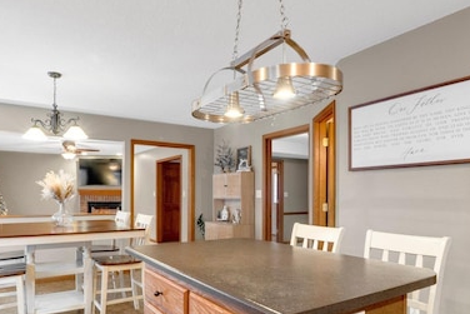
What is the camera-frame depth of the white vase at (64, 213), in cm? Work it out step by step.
Edge pixels: (65, 200), (65, 226)
True size parallel to the image plane ≈ 28.1 cm
Size in pixels = 226 - 200 = 26 px
Focal length ≈ 350 px
Distance from the camera = focal length · true size / size in pixels = 350 · 28.1 / 26 = 378.3 cm
